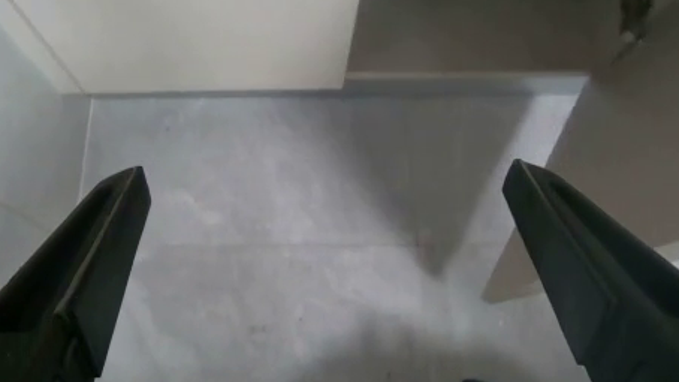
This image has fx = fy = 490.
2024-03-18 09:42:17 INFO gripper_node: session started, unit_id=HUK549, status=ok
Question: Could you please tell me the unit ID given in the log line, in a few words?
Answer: The unit ID is HUK549.

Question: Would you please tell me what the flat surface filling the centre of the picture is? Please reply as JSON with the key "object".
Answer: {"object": "floor"}

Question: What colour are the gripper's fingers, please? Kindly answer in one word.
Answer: Black

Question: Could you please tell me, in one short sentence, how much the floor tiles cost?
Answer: I'm sorry, but the photo doesn't show what the tiles cost.

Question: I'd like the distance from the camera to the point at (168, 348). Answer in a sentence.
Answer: The z-distance from the camera to the point at (168, 348) is 723 mm.

